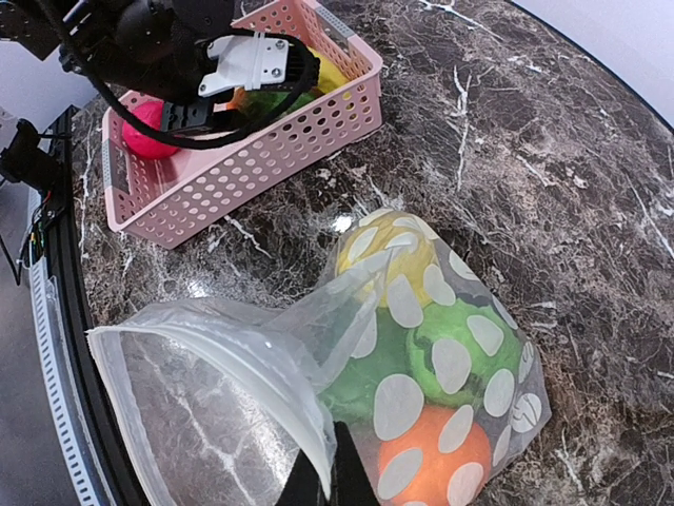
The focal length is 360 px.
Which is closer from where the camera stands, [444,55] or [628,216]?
[628,216]

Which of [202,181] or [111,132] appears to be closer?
[202,181]

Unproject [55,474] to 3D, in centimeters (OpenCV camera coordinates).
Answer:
(-35.5, 28.8, 31.5)

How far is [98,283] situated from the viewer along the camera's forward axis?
39.1 cm

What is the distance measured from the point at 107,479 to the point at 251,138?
0.394 meters

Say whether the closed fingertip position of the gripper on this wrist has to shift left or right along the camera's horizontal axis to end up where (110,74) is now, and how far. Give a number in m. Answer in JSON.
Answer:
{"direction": "left", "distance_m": 0.151}

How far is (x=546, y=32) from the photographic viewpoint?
354 mm

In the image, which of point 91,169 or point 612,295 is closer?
point 612,295

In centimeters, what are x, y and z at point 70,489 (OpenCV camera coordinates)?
(-32.2, 29.4, 30.3)

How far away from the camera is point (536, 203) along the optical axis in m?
0.290

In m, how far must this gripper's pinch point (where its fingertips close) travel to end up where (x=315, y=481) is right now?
0.030

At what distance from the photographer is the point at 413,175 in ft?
1.086

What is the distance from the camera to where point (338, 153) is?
0.360 metres

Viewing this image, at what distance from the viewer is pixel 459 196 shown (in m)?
0.312

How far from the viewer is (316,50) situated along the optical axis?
0.421m

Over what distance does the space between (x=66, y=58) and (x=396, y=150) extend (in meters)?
0.297

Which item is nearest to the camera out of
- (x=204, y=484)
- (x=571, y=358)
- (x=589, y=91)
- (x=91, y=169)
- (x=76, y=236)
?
(x=571, y=358)

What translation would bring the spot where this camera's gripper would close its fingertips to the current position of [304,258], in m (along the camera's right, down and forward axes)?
(-0.021, -0.047, 0.236)

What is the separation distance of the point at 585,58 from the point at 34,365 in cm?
84.6

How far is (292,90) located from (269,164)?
91 mm

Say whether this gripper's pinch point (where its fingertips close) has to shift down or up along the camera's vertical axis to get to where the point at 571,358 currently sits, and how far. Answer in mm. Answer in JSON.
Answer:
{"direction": "down", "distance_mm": 34}

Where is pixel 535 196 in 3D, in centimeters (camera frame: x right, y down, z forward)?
(19.2, -5.3, 29.3)

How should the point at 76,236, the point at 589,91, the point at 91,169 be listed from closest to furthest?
the point at 589,91
the point at 76,236
the point at 91,169

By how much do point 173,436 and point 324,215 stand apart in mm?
260

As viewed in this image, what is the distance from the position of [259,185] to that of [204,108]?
0.102 meters

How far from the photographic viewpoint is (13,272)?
456 mm

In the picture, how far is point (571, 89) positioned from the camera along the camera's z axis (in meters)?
0.318
